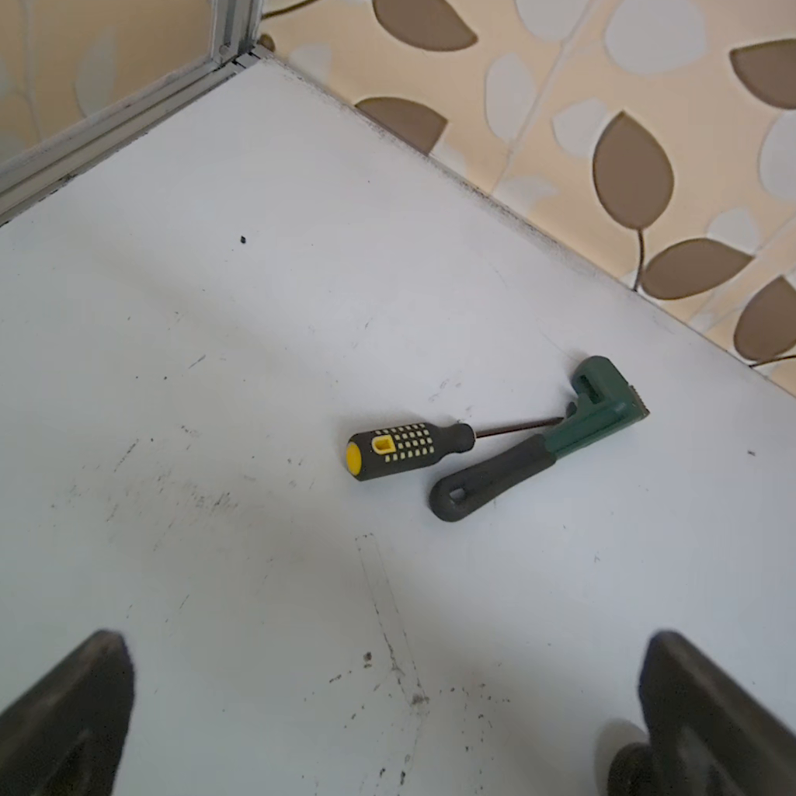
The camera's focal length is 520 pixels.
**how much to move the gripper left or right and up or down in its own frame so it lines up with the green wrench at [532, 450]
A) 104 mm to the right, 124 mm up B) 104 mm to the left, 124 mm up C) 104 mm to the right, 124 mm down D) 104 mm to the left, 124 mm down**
C

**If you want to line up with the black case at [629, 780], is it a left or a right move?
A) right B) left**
A

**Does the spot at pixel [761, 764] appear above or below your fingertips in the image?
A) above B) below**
B

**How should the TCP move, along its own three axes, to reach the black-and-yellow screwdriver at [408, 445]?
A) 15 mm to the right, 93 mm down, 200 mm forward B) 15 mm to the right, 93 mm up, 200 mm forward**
A

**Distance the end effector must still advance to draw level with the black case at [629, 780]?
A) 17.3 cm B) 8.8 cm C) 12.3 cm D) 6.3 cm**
B

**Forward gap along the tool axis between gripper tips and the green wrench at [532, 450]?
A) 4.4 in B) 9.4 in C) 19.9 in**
B

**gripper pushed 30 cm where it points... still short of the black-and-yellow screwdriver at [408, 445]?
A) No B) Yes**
A

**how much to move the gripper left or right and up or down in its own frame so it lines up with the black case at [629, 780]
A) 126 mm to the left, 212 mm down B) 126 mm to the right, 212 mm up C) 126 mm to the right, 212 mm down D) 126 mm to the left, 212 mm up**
C

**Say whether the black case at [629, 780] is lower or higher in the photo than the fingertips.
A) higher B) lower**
B

